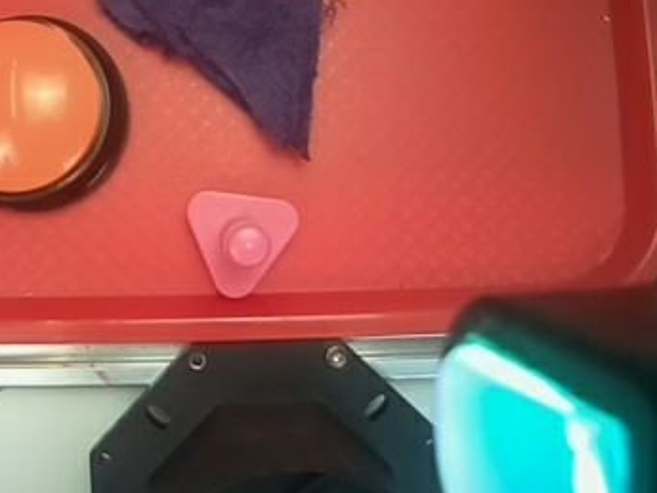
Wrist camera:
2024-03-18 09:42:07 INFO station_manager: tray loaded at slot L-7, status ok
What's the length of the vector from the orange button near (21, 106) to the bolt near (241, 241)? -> 10.6 centimeters
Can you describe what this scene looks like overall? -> A red tray with a textured surface holds a pink triangular piece with a round knob, a dark purple cloth and a round orange dome with a dark rim. Below the tray are a black mount with screws and a silver metal rail. A blurry black object with a glowing teal face is in the lower right corner.
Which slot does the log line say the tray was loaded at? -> L-7
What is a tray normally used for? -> Holding or carrying things
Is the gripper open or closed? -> Can't tell from this view
